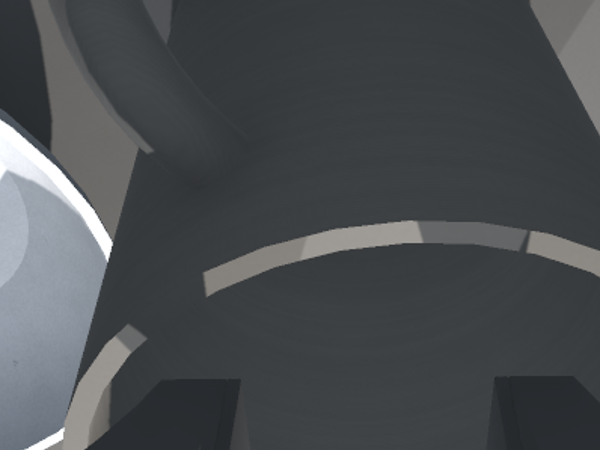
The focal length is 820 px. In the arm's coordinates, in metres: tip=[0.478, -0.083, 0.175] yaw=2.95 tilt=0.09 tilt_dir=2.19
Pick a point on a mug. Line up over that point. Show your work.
Mug: pixel (342, 148)
Going straight down, the gripper lands at: (332, 5)
Gap right in the image ≈ -0.002 m
Gap up in the image ≈ 0.024 m (measured in the arm's xy plane; from this camera angle, the point appears below the landing spot)
Image right, in the arm's axes = (cos(yaw), sin(yaw)) = (cos(2.95), sin(2.95)) = (-0.982, 0.190)
Image up, in the arm's axes = (-sin(yaw), cos(yaw)) = (-0.190, -0.982)
Move = gap right × image right + gap up × image up = -0.002 × (-0.982, 0.190) + 0.024 × (-0.190, -0.982) = (-0.003, -0.024) m
Target = tip + move = (0.478, -0.083) + (-0.003, -0.024) = (0.475, -0.107) m
Distance to move = √((-0.003)² + (-0.024)²) = 0.024 m
Lined up already (within 0.02 m)? 0.024 ≥ 0.02, so no
